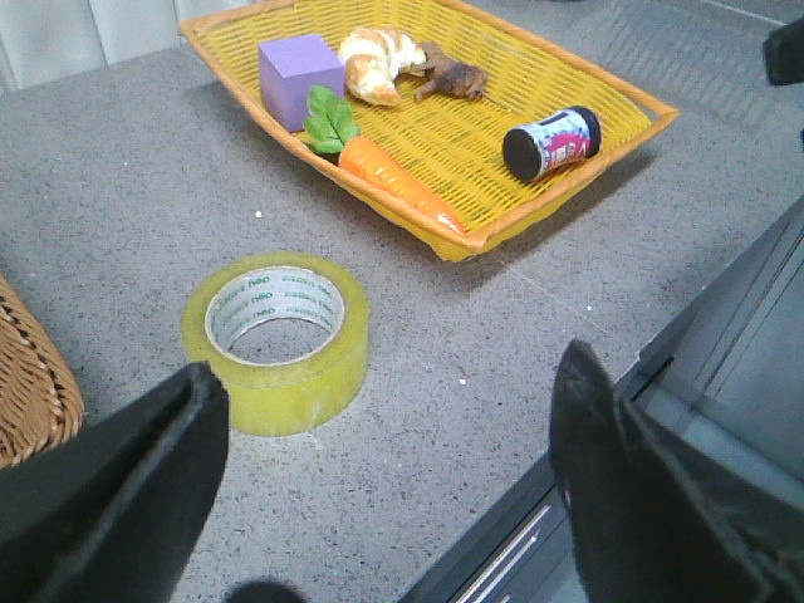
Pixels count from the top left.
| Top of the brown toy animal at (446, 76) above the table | 0.041 meters |
